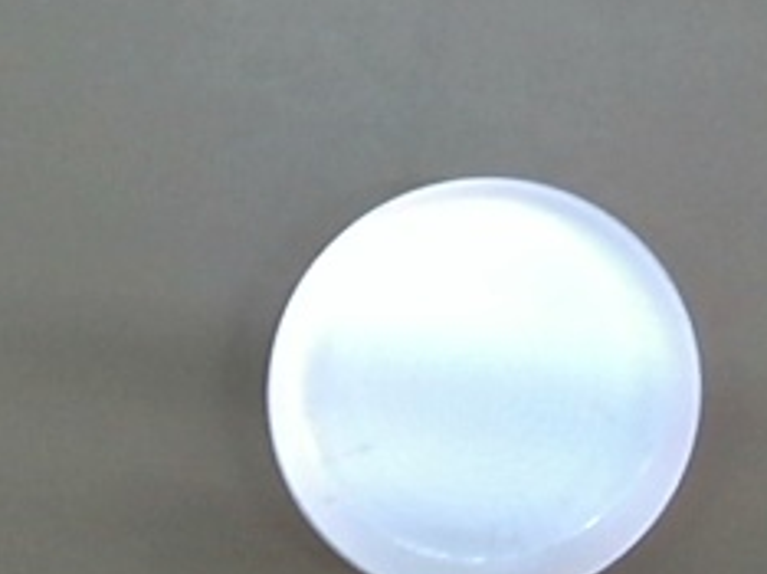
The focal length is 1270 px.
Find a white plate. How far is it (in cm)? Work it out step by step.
Location: (486, 359)
Opposite edges: (331, 545), (635, 241)
Size in the image = √((635 − 331)² + (545 − 241)²) = 430 px
Real size ≈ 18.5 cm
Depth = focal length × real size ÷ size in the image = 1270 × 18.5 ÷ 430 = 54.6 cm
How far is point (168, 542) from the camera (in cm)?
56.5
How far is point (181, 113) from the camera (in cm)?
55.0
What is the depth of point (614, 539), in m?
0.554
